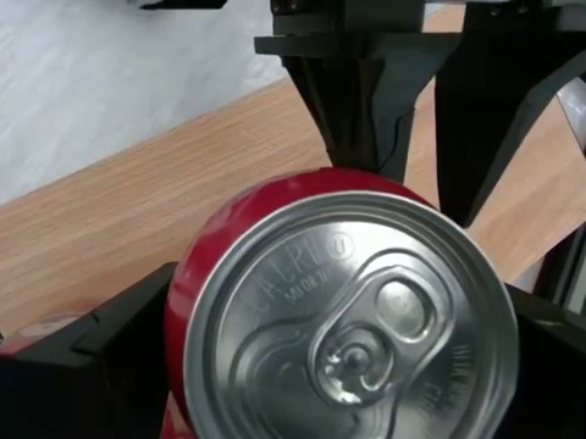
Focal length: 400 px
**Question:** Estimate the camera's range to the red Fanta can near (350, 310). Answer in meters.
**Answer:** ~0.070 m

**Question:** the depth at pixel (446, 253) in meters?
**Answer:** ~0.075 m

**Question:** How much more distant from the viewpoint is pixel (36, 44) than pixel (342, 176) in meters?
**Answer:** ~0.150 m

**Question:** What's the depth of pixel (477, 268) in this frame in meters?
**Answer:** ~0.075 m

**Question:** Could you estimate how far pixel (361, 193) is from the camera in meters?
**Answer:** ~0.072 m

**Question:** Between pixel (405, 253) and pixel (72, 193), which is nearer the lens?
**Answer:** Pixel (405, 253)

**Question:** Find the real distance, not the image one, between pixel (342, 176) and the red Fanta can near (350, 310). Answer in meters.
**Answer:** ~0.026 m

